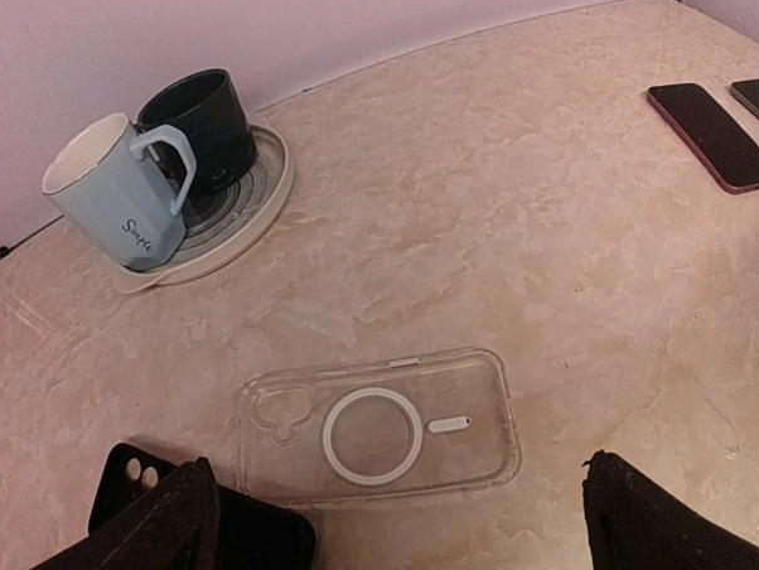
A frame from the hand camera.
Operator: If this photo were flipped horizontally, which side of the black phone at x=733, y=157 would the black mug appear on, left or right?
a: right b: left
Robot: a
Operator: To grab the black phone, should the operator jog the gripper to the right or left, as seen in the camera image?
a: left b: right
Robot: b
Operator: Suppose the picture is rotated 360 degrees. Which side of the gripper would the black mug then be on, right or left?
a: right b: left
Robot: b
